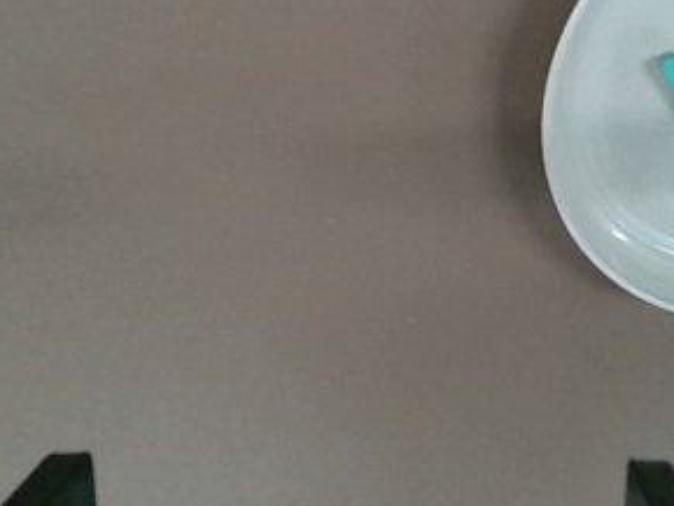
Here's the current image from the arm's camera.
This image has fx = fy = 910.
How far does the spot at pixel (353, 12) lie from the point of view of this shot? 343 millimeters
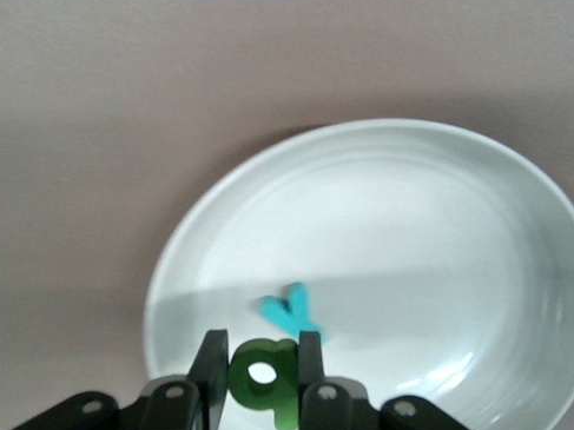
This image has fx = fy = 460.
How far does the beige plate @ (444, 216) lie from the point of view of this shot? 200 millimeters
